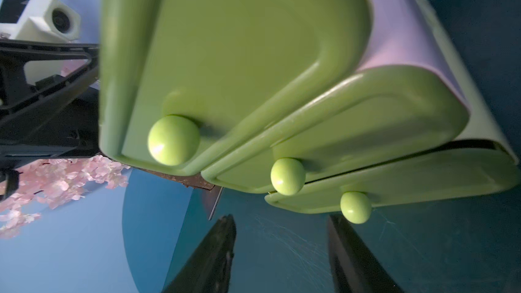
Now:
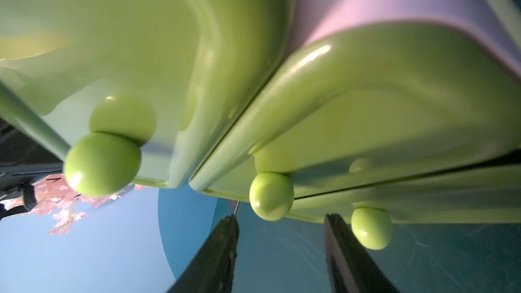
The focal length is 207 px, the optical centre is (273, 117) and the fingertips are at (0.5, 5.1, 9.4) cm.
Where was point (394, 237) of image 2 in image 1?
[369, 220]
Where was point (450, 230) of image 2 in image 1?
[409, 209]
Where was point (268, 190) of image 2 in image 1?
[289, 171]
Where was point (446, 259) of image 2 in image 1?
[407, 231]
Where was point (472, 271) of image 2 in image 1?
[423, 237]
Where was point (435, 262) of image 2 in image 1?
[399, 234]
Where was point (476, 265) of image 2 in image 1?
[427, 232]
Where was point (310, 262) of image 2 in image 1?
[294, 249]
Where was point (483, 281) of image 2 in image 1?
[431, 243]
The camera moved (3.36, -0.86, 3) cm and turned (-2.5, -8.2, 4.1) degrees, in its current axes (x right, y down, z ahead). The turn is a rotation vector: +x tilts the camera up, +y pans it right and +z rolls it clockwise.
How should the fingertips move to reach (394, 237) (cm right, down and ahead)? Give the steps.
Same point in image 1: (369, 220)
Lens distortion: small
Without the rotation = (369, 220) rotated by (2.5, 8.2, -4.1) degrees = (413, 208)
Disparity in y = 208 - 237 = -29 px
Pixels from centre = 208 - 117 = 91 px
Depth = (focal length * move down - pixels from centre * move ahead) / disparity = (207 * (-0.86) - 91 * 3) / (-29) = (-178.02 - 273) / (-29) = -451.02 / (-29) = 15.6 cm
Right of the camera ≈ 9.1 cm
Down from the camera ≈ 8.5 cm
Offset = (right, down, depth) - fingertips = (9.1, 8.5, 15.6) - (0.5, 5.1, 9.4) = (8.6, 3.4, 6.2) cm
Would closing now pinch that exact spot? no
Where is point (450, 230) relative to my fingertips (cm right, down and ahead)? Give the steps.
Same point in image 1: (409, 209)
Lens distortion: small
Without the rotation = (409, 209) rotated by (2.5, 8.2, -4.1) degrees = (460, 196)
Disparity in y = 196 - 230 = -34 px
Pixels from centre = 196 - 117 = 79 px
Depth = (focal length * move down - pixels from centre * move ahead) / disparity = (207 * (-0.86) - 79 * 3) / (-34) = (-178.02 - 237) / (-34) = -415.02 / (-34) = 12.2 cm
Right of the camera ≈ 10.5 cm
Down from the camera ≈ 6.3 cm
Offset = (right, down, depth) - fingertips = (10.5, 6.3, 12.2) - (0.5, 5.1, 9.4) = (10.0, 1.2, 2.8) cm
Would closing now pinch that exact spot? no
